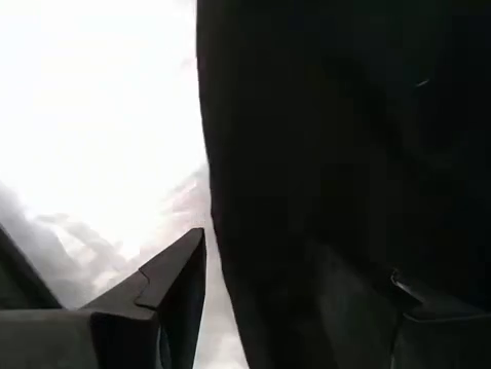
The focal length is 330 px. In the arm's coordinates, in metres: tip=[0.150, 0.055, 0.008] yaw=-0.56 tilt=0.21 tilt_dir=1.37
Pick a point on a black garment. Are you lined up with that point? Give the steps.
Black garment: pixel (376, 105)
Going straight down, the gripper lands at: (255, 232)
Gap right in the image ≈ 0.041 m
Gap up in the image ≈ 0.046 m
Image right, in the arm's axes = (cos(yaw), sin(yaw)) = (cos(-0.56), sin(-0.56)) = (0.847, -0.531)
Image up, in the arm's axes = (-sin(yaw), cos(yaw)) = (0.531, 0.847)
Move = gap right × image right + gap up × image up = 0.041 × (0.847, -0.531) + 0.046 × (0.531, 0.847) = (0.059, 0.017) m
Goal = tip + move = (0.150, 0.055) + (0.059, 0.017) = (0.209, 0.072) m
Length of the move = √(0.059² + 0.017²) = 0.061 m
Lined up (within 0.02 m)? 0.061 ≥ 0.02, so no
